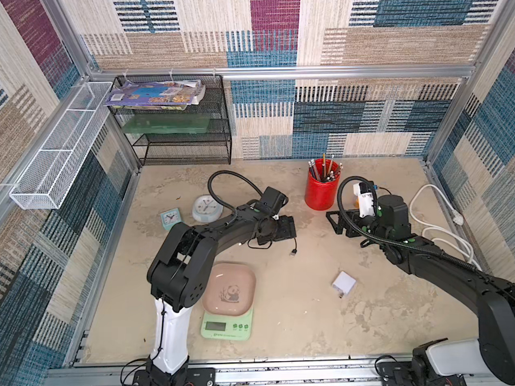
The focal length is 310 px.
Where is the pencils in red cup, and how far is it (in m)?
(324, 173), 1.036 m
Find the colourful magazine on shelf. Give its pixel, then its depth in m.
(157, 93), 0.843 m
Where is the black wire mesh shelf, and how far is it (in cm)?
(200, 131), 96.2 cm
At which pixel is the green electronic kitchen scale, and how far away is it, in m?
(241, 325), 0.817 m
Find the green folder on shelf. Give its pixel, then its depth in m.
(137, 123), 1.015 m
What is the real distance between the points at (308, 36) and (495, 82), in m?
0.565
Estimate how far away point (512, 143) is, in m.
0.846
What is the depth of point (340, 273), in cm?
91.3
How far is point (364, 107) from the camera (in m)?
1.099
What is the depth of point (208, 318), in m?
0.826
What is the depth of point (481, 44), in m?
0.913
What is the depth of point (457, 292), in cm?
53.0
